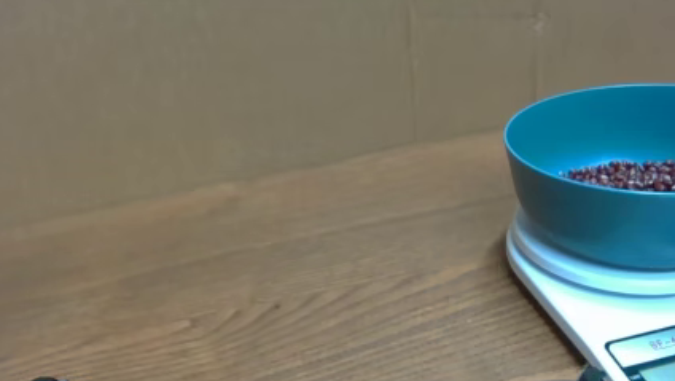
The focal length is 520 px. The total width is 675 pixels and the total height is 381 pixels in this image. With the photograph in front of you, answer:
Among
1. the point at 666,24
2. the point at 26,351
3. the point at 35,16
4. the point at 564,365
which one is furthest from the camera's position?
the point at 666,24

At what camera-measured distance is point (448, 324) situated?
0.345 meters

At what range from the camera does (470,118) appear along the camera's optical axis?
63.0cm

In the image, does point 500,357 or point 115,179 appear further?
point 115,179

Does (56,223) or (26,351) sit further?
(56,223)

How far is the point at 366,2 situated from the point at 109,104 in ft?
0.984

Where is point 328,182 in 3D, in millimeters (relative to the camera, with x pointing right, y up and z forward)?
(-10, 8, 571)

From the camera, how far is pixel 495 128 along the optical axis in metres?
0.638

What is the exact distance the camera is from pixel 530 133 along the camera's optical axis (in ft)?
1.254

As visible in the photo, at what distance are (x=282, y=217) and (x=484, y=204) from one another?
0.195 meters

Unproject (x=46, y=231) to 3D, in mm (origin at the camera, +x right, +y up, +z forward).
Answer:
(-329, -47, 572)

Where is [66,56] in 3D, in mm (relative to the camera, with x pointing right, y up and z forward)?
(-284, 139, 541)

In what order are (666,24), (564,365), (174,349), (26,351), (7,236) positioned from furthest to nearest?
1. (666,24)
2. (7,236)
3. (26,351)
4. (174,349)
5. (564,365)

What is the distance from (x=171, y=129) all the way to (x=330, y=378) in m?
0.376

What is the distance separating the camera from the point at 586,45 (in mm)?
611

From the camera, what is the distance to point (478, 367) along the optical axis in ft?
1.008

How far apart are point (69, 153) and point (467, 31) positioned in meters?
0.468

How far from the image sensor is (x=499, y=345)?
1.053 feet

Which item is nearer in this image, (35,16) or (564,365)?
(564,365)

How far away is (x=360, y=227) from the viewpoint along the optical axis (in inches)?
18.72

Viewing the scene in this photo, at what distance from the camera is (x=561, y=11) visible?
59.2cm

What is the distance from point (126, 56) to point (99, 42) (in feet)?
0.095

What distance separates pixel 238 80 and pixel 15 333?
329 mm
